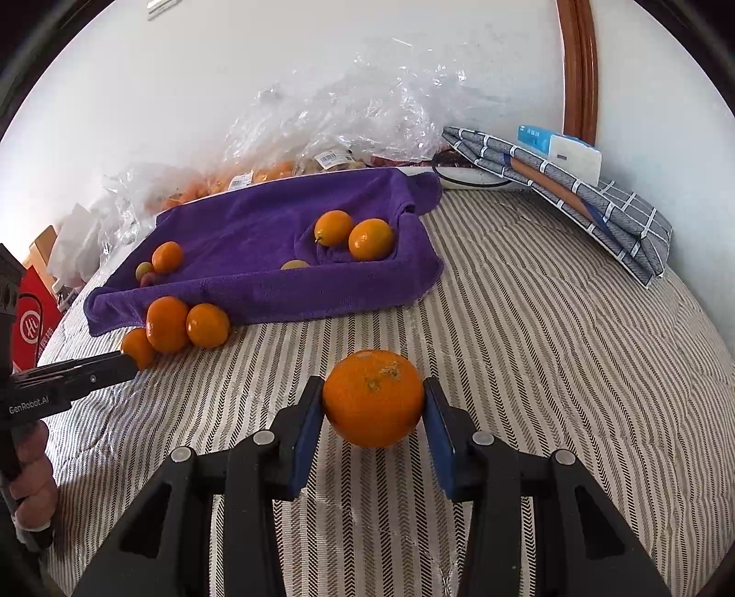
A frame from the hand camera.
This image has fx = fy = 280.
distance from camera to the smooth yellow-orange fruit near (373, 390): 10.2 cm
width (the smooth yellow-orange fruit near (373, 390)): 4.0 cm
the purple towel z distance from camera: 28.5 cm
